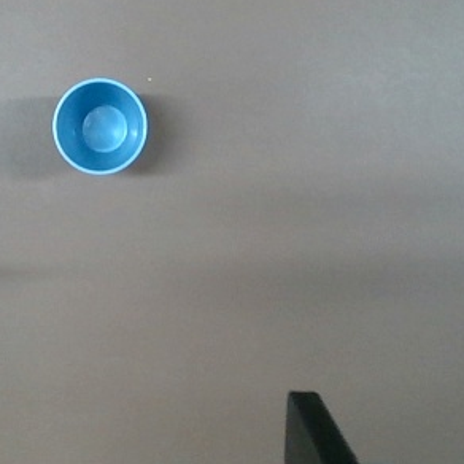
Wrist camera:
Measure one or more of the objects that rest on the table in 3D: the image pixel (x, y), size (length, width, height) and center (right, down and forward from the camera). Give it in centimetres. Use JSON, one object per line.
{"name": "blue cup", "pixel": [99, 124], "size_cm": [8.4, 8.3, 5.2], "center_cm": [-12.4, -9.9, 57.0]}

